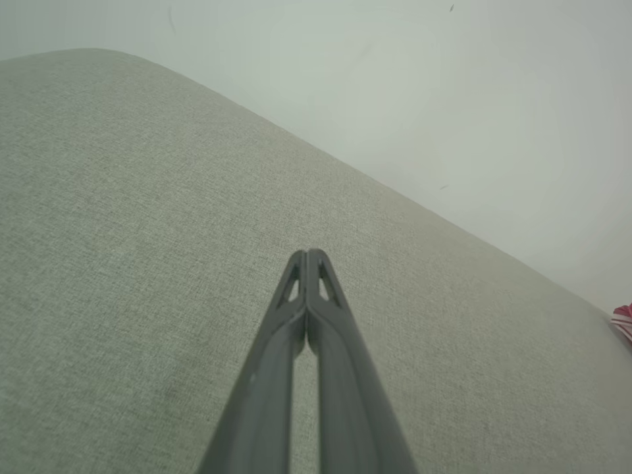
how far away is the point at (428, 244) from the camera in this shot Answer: 38.7 centimetres.
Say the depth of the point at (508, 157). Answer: 63.0 centimetres.
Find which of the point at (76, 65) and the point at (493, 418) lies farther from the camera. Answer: The point at (76, 65).
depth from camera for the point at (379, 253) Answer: 31.3 centimetres.
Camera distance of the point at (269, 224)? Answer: 26.4 centimetres.
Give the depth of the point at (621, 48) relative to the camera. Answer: 51.6 centimetres.
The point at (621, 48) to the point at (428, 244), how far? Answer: 49.4 centimetres.
